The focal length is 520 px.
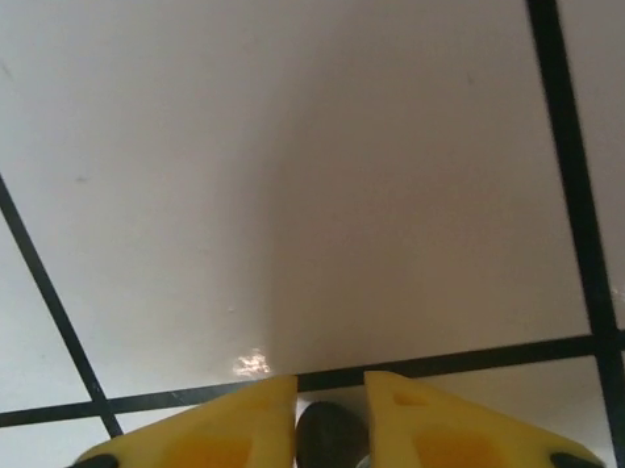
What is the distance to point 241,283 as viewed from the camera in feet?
0.310

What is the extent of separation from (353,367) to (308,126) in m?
0.044

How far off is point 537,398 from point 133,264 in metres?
0.076

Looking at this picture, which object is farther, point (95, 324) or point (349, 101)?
point (95, 324)

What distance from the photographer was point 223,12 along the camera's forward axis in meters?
0.078

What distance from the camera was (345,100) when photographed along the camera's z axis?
0.078 meters

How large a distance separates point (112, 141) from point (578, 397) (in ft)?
0.297

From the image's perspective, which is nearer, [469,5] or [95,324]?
[469,5]

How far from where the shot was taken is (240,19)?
0.078m

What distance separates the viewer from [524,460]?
6.2 centimetres

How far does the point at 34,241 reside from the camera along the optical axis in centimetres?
10.3

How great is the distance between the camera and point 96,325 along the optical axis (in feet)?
0.350

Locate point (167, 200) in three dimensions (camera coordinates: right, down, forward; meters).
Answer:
(-0.026, -0.006, 0.092)

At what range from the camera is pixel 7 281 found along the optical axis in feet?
0.356

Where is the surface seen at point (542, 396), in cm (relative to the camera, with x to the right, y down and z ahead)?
(3.9, 2.7, 8.8)

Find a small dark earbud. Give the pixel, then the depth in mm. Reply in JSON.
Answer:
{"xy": [328, 455], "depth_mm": 94}

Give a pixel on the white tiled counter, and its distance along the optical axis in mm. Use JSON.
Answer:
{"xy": [296, 125], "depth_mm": 81}
